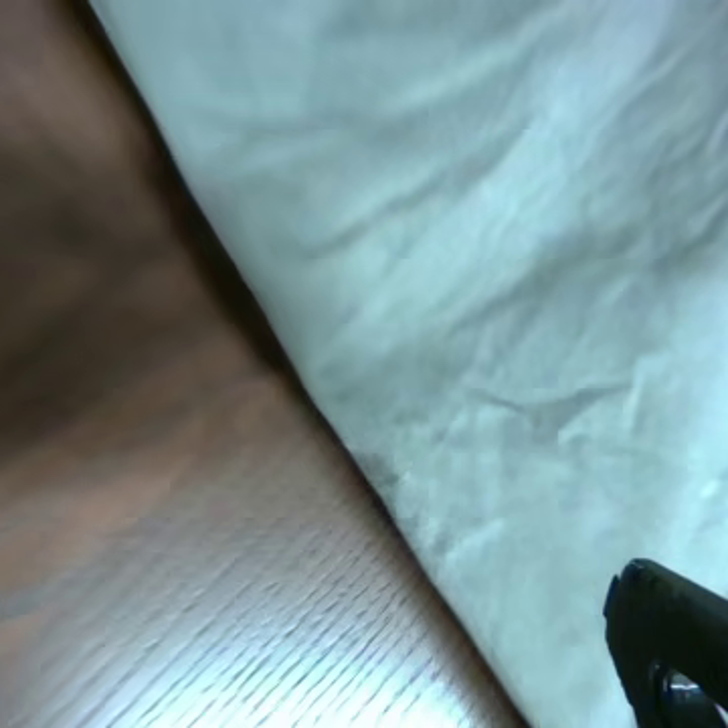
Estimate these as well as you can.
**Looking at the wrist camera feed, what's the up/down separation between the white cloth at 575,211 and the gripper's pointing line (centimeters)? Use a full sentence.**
The vertical component of the white cloth at 575,211's offset from the gripper axis, in the wrist image, is 2.1 cm up.

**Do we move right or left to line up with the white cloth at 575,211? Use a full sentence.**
With respect to the fingers, the white cloth at 575,211 is located on the right.

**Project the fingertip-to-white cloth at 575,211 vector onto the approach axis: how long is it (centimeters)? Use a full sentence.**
The along-axis distance from the fingertips to the white cloth at 575,211 works out to 15.3 cm.

